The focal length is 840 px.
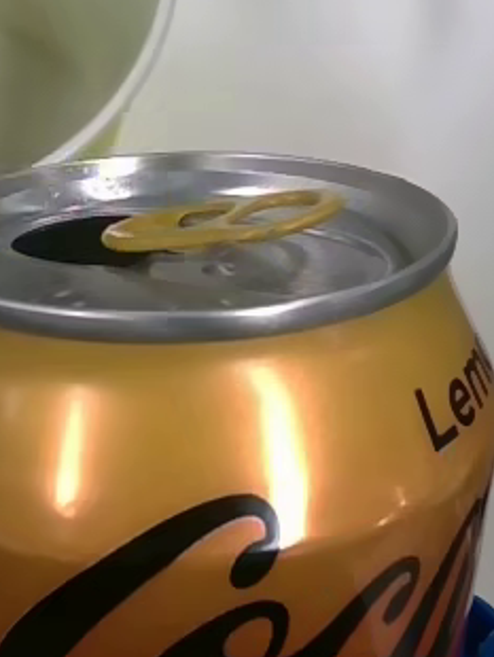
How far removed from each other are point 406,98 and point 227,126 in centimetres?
12.8

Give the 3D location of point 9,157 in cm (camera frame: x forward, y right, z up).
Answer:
(48.4, -14.0, 10.1)

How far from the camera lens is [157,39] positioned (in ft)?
0.982

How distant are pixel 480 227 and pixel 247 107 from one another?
0.590ft

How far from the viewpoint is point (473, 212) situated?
1.908 ft

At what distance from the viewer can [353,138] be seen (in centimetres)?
57.1

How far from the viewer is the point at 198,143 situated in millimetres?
550

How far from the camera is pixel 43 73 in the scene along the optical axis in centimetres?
48.8

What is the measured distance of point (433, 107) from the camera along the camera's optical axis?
0.585 m

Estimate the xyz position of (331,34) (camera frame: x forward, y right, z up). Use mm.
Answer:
(577, 58, 203)

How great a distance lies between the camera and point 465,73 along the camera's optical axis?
59.2 centimetres

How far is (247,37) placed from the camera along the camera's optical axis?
1.857ft

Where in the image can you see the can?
(191,528)
